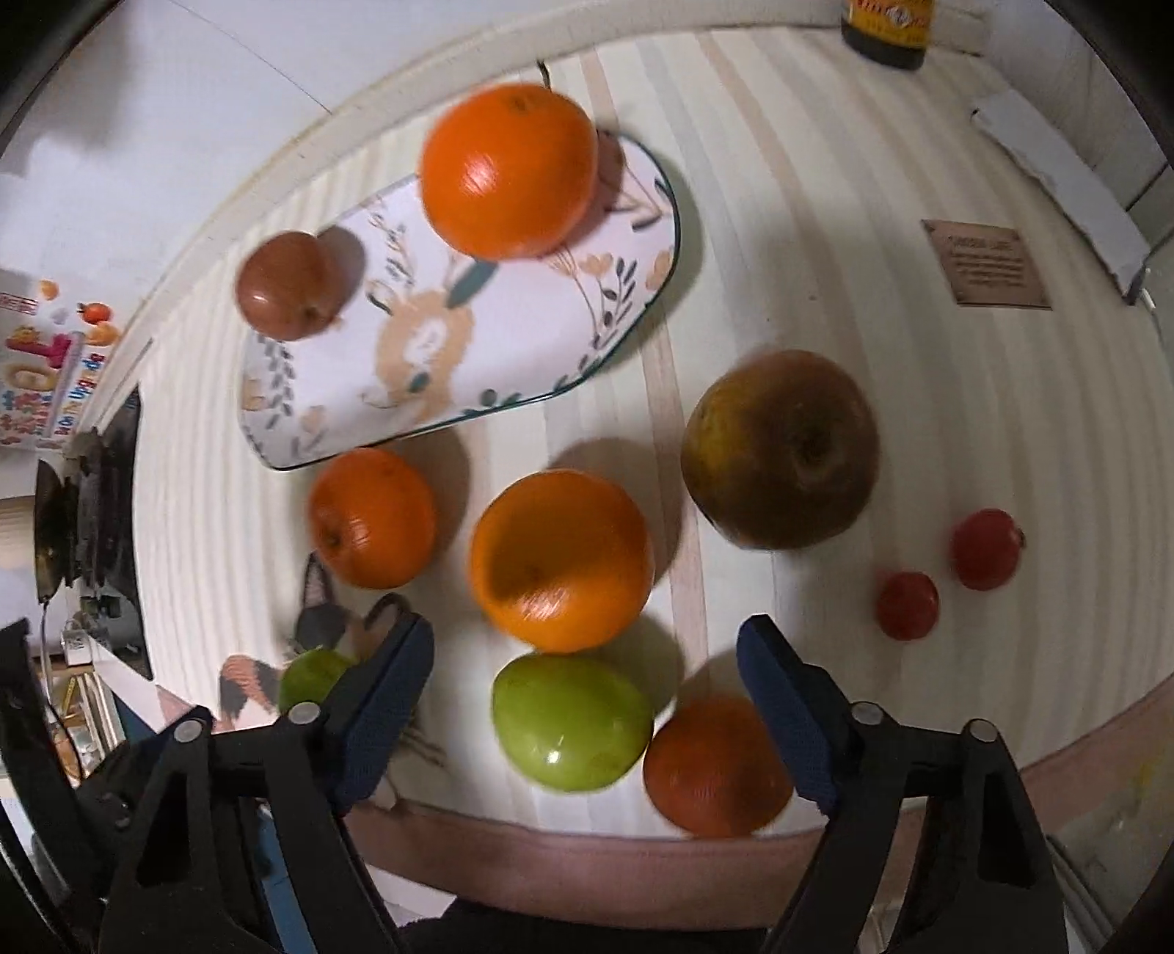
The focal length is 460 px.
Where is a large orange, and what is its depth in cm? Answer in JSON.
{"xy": [560, 555], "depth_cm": 13.6}
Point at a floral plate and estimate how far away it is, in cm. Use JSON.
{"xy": [438, 339], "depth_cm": 20.1}
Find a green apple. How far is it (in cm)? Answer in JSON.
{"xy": [572, 723], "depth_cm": 13.4}
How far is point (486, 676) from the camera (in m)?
0.194
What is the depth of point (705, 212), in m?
0.173
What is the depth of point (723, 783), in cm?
11.5
